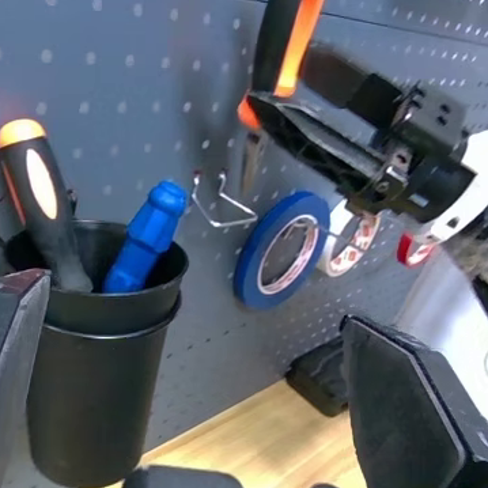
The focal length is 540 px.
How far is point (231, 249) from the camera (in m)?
0.439
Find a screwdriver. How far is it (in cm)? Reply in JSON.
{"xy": [31, 174], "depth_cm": 24.1}
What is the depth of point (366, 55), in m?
0.415
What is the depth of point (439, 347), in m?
1.005
